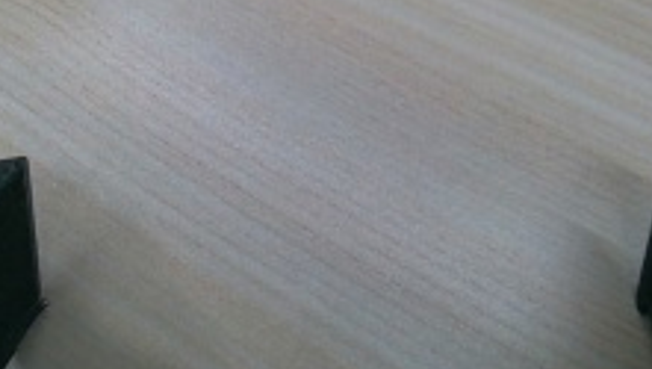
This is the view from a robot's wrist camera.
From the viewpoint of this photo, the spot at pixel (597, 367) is 0.10 m away.
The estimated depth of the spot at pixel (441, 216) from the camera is 0.11 m.
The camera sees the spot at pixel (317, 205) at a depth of 0.11 m.
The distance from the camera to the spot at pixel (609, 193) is 0.11 m.
